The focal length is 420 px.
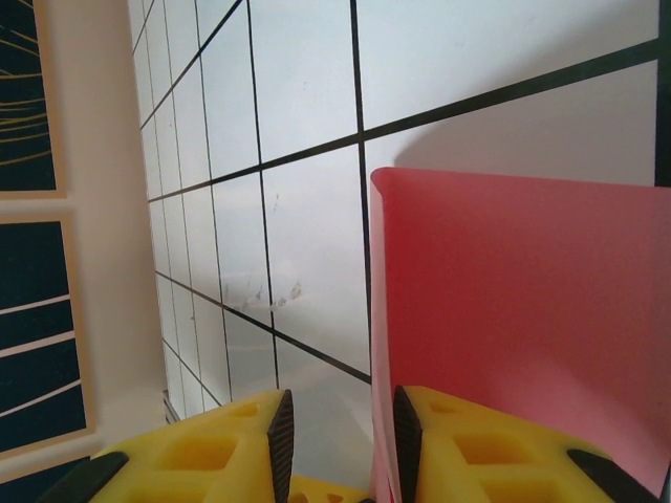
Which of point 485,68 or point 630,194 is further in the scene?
point 485,68

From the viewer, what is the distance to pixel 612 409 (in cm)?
9.3

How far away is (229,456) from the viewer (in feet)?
0.23

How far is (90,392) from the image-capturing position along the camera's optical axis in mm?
595

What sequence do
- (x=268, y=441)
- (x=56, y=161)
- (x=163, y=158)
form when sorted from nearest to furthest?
1. (x=268, y=441)
2. (x=163, y=158)
3. (x=56, y=161)

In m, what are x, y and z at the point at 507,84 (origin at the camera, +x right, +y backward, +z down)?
(0.045, -0.108, -0.045)

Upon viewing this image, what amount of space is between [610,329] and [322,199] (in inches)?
5.02

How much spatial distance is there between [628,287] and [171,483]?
9.4 centimetres

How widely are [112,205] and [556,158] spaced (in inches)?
24.45

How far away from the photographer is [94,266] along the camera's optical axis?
58.7 centimetres

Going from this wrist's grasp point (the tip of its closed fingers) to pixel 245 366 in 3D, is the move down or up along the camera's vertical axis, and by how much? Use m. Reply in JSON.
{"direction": "down", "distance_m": 0.048}

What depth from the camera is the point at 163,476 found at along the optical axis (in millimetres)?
58

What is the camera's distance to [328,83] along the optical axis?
0.18 m

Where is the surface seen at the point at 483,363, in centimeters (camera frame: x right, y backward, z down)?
(4.4, -12.1, 3.1)

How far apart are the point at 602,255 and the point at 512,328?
31 mm

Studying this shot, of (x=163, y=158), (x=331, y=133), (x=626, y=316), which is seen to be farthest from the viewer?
(x=163, y=158)

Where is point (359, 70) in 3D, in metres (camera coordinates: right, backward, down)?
(0.009, -0.159, -0.071)

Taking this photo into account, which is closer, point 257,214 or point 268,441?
point 268,441

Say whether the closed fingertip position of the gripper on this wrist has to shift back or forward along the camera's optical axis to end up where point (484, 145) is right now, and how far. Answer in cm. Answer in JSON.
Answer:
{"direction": "forward", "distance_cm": 2.2}

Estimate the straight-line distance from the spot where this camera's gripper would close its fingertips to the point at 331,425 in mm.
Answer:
125

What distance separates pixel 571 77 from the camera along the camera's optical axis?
0.09 metres

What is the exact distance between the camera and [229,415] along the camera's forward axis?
0.07 meters

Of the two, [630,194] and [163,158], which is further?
[163,158]

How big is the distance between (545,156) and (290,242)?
0.14 m

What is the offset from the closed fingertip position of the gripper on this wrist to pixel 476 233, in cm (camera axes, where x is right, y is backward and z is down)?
(3.9, -2.6, -4.1)

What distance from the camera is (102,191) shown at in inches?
23.06

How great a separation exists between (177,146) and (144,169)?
236mm
